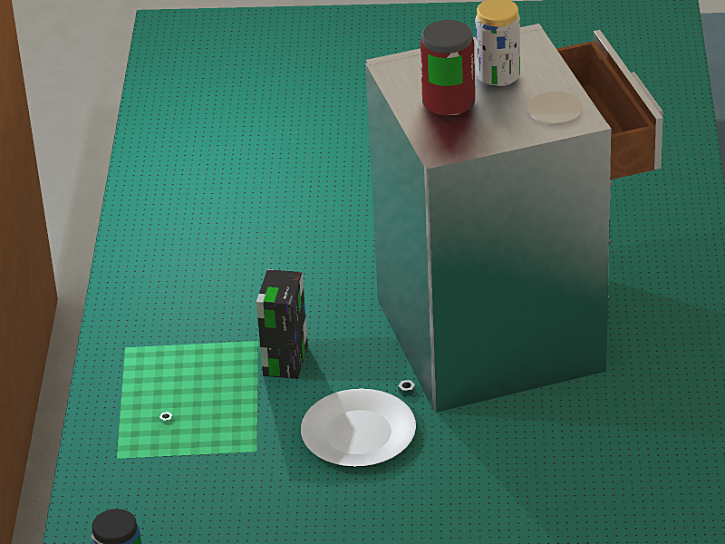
Operator: How far back from the lens is the nut at 406,388 in m?
Robot: about 4.34 metres
Operator: Of the two, the spot at 615,26 and the jar at 497,43, which is closest to the camera?
Robot: the jar at 497,43
Operator: If I'm looking through this camera, how far away is the coaster at 555,108 in m?
Robot: about 4.10 metres
Operator: What is the distance between the camera and the spot at 577,33 in m?
Robot: about 5.21 metres
Operator: What's the distance to the spot at 419,152 from the camera position in m?
Robot: about 4.02 metres
Operator: Checking: how far is the spot at 336,393 from my camera right now in m?
Robot: about 4.34 metres
Operator: Check: the spot at 547,391 nearer than 2 metres to camera?
Robot: no
Operator: From this vantage point, how far off is the spot at 490,128 in m?
Robot: about 4.07 metres
